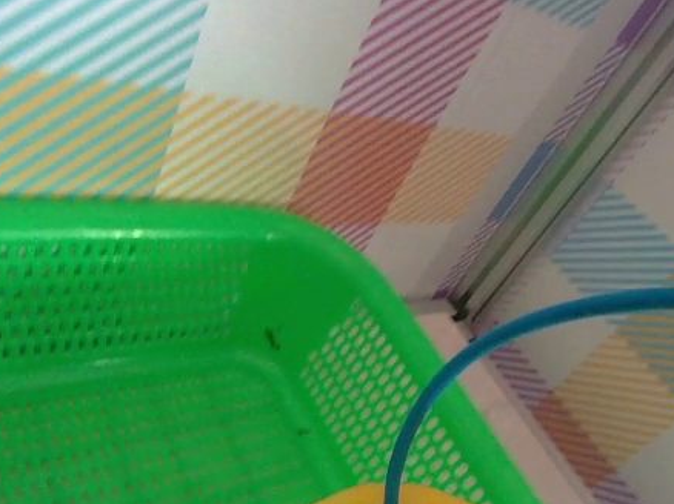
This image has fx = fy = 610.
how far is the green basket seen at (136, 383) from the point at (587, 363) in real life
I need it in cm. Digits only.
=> 37.7
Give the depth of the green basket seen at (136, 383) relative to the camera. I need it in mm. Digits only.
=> 352
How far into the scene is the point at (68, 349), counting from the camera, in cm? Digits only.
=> 33.6
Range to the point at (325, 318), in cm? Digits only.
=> 37.8
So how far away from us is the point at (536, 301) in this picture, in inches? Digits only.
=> 21.9
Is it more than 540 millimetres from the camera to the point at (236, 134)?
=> No
